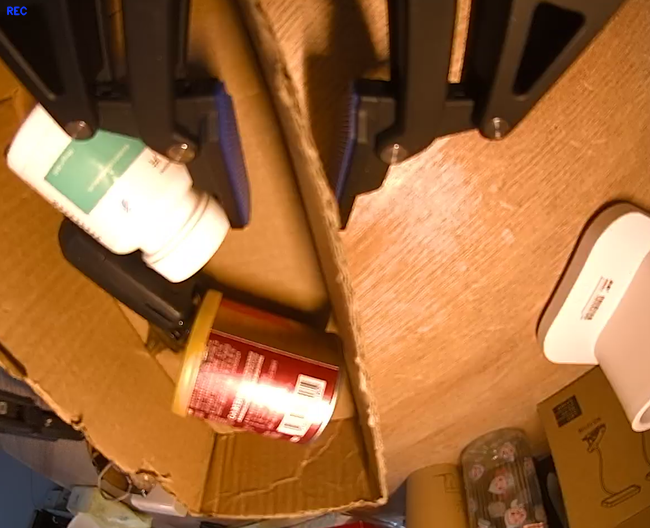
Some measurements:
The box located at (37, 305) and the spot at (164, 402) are 3.8 inches apart.
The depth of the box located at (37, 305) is 4.0 inches.
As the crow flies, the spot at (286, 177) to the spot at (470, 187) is 2.9 inches.
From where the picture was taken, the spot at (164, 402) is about 6.7 inches away.
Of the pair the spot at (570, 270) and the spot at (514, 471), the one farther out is the spot at (514, 471).
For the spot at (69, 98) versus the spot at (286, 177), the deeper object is the spot at (286, 177).
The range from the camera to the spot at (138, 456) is 5.4 inches.
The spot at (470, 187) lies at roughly 5.0 inches from the camera.
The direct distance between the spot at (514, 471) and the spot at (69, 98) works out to 12.2 inches.
